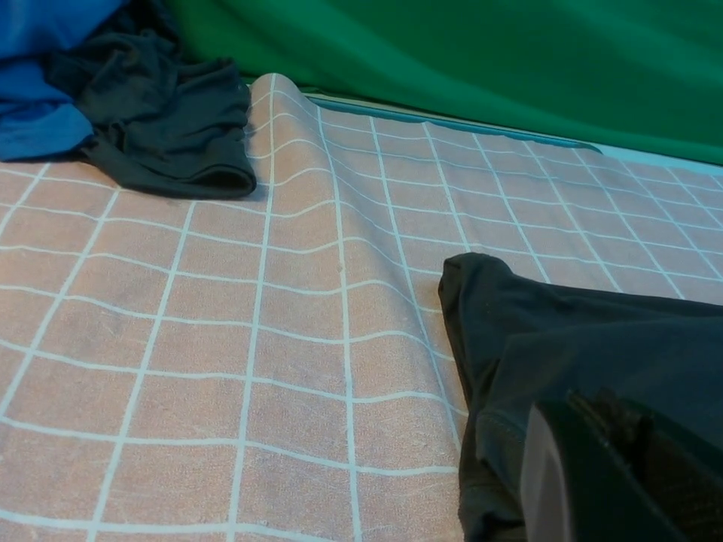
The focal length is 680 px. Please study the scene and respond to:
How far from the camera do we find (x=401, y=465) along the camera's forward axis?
0.940 feet

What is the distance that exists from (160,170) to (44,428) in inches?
8.56

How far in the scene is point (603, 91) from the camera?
649mm

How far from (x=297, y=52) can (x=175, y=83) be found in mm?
120

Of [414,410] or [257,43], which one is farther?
[257,43]

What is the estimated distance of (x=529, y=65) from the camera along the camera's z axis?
62.9 cm

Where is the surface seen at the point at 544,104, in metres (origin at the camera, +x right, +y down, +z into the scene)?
(0.170, -0.156, 0.651)

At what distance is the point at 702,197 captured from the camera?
2.021 ft

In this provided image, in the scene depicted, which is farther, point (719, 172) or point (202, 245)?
point (719, 172)

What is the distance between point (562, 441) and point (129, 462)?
0.659 feet

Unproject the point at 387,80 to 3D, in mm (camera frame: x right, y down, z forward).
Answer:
(23, -172, 621)

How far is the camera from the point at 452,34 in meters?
0.608

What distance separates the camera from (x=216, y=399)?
293mm

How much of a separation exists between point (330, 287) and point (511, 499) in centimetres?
15.9

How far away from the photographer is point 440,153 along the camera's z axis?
567 millimetres

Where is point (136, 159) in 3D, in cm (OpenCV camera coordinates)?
(-14.7, -7.3, 44.1)

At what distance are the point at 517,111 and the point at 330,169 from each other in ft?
0.860

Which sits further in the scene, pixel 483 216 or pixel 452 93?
pixel 452 93

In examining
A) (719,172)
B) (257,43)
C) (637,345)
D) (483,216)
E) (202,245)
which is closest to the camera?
(637,345)

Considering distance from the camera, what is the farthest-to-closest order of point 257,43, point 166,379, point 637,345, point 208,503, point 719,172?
point 719,172, point 257,43, point 637,345, point 166,379, point 208,503

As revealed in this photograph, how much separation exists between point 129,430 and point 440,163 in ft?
1.174

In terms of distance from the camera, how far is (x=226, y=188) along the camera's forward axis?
439 mm

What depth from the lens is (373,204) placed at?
472 mm
